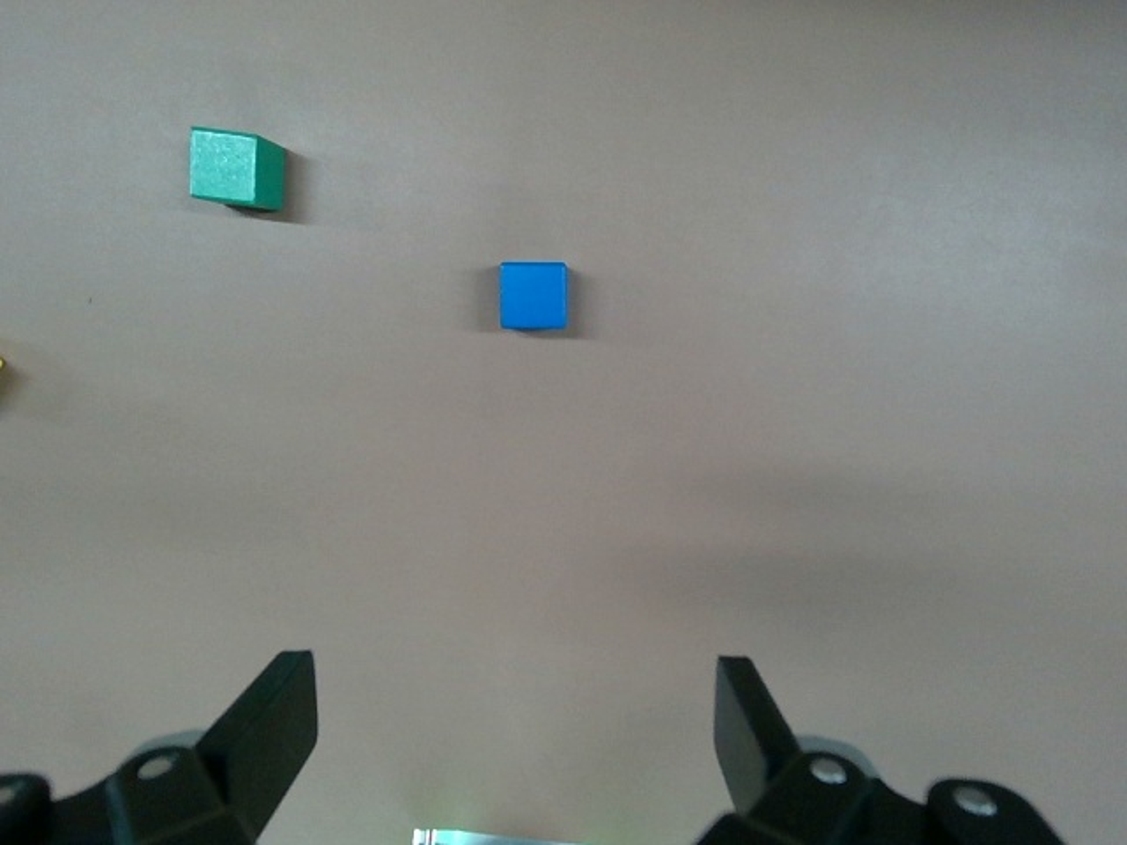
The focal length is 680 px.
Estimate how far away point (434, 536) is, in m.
0.61
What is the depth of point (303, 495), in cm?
59.7
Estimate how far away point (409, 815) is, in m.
0.66
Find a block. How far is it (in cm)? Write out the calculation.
Pixel: (236, 168)
Endpoints: (231, 204), (241, 133)
Apparent size = sqrt((241 - 231)^2 + (204 - 133)^2) = 72 px
Physical size ≈ 5.1 cm
Distance from the camera = focal length * physical size / apparent size = 680 * 5.1 / 72 = 48.2 cm
